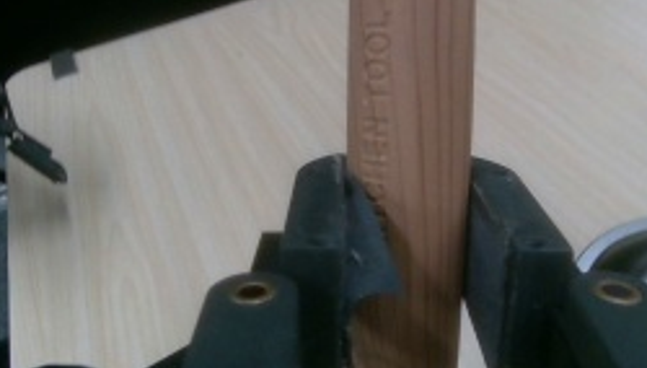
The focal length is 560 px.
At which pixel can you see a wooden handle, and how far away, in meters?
[410, 97], 0.086 meters

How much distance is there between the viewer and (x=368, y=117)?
8.9cm

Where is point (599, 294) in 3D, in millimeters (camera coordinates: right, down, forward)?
(35, 14, 69)

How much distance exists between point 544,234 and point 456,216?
1.7 cm

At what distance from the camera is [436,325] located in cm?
9.3

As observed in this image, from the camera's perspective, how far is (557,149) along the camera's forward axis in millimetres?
355

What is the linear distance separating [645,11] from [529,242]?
474 mm

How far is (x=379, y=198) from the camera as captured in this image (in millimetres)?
91

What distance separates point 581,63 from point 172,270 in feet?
1.070

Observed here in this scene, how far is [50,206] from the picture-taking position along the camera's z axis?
1.268ft

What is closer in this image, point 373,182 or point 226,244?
point 373,182

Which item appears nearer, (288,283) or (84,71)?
(288,283)

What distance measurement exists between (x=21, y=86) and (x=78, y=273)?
9.49 inches

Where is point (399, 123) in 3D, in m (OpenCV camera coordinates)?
(0.012, -0.009, 0.087)

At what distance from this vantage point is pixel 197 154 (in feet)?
1.322

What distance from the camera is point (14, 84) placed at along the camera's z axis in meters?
0.506

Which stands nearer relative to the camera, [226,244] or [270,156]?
[226,244]

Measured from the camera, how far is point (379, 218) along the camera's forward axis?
91 mm
